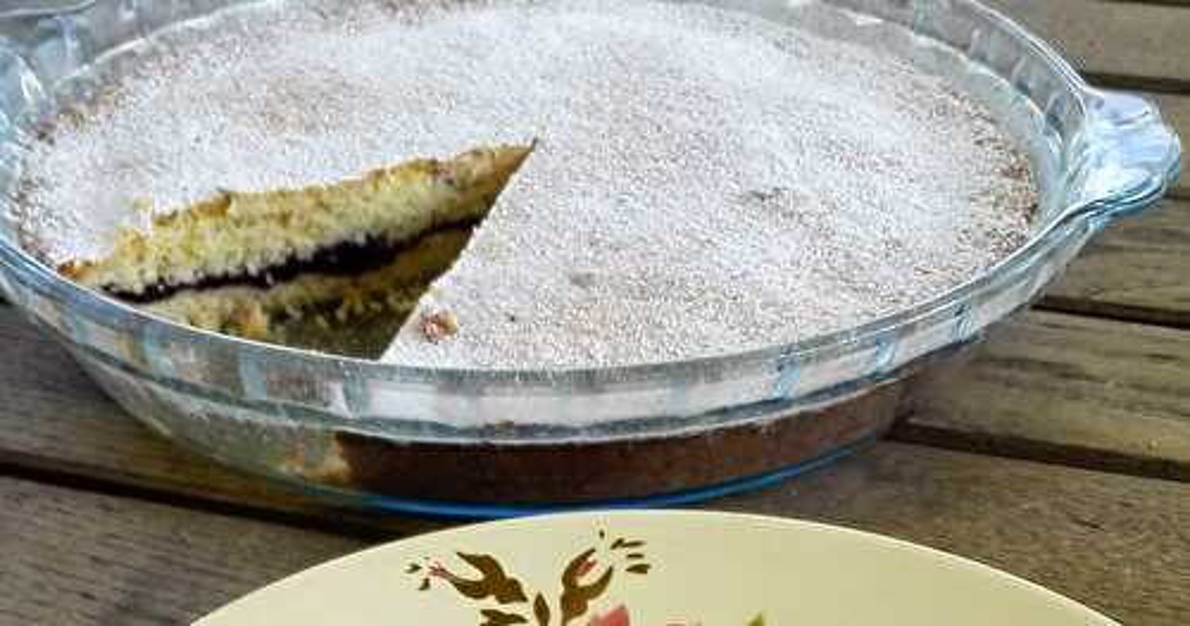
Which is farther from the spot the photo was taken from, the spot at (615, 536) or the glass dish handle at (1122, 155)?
The glass dish handle at (1122, 155)
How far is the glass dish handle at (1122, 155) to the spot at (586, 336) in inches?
5.5 inches
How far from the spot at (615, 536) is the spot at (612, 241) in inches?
5.3 inches
